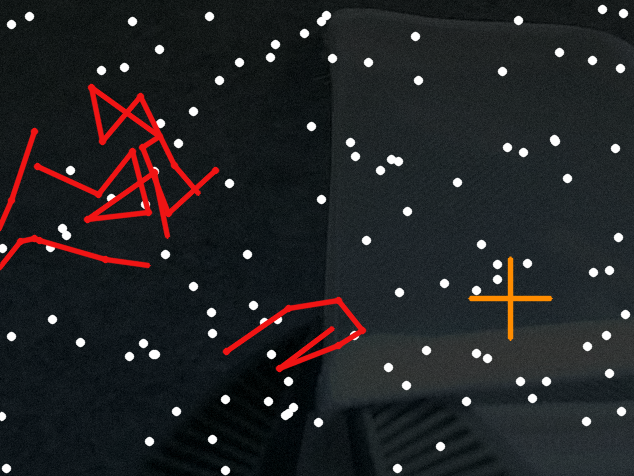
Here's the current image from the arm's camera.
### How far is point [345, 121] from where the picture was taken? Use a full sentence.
Point [345, 121] has a depth from the camera of 24.0 centimetres.

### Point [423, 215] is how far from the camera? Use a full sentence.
The estimated depth of point [423, 215] from the camera is 21.1 centimetres.

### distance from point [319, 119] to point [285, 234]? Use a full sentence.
The distance separating point [319, 119] and point [285, 234] is roughly 6.0 centimetres.

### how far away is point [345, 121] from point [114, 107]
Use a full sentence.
Between point [114, 107] and point [345, 121], the distance is 11.3 centimetres.

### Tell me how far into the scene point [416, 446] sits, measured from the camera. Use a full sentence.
As far as I can tell, point [416, 446] is 8.8 centimetres from the camera.

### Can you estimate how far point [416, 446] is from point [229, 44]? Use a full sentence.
Taking depth into account, point [229, 44] and point [416, 446] are 24.4 centimetres apart.

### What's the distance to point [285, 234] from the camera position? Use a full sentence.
From the viewpoint of this photo, point [285, 234] is 23.5 centimetres away.

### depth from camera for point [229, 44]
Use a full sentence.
Relative to the camera, point [229, 44] sits at a depth of 28.7 centimetres.

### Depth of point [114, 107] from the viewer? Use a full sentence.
From where the picture was taken, point [114, 107] is about 27.4 centimetres away.

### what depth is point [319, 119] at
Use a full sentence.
The distance between the lens and point [319, 119] is 26.0 centimetres.

